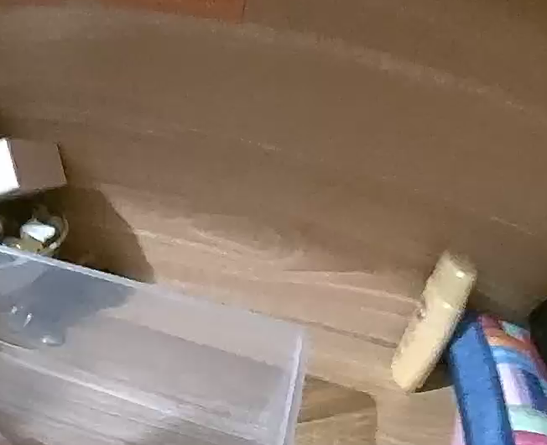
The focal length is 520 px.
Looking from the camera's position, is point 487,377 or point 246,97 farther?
point 246,97

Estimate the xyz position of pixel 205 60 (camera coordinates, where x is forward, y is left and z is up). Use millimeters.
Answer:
(331, 39, 108)

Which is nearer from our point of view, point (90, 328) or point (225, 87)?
point (90, 328)

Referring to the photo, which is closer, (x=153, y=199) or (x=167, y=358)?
(x=167, y=358)

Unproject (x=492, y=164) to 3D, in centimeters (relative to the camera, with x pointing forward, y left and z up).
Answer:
(34.0, -15.4, 4.6)

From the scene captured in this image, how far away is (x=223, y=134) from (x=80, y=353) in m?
0.173

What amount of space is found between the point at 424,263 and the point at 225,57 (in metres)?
0.198

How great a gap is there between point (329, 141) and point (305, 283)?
0.109 metres

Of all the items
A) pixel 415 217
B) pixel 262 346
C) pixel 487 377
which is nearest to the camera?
pixel 262 346

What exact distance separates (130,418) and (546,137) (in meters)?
0.333

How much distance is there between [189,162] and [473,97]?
0.202 m

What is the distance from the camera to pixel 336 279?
15.22 inches

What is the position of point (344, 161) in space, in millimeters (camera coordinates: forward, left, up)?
(352, -49, 42)

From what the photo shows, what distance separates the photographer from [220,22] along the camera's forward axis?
0.320 m

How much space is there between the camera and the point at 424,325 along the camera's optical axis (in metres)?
0.339

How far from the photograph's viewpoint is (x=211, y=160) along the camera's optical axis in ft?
1.178

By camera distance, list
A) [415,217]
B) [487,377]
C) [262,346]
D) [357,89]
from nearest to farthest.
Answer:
[262,346] < [487,377] < [357,89] < [415,217]

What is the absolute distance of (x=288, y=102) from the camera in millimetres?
339

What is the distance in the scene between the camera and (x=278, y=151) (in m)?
0.353

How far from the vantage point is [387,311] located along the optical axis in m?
0.392

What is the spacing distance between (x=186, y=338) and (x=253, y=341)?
3.8cm

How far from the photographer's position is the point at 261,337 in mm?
269

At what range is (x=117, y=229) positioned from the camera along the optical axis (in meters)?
0.382
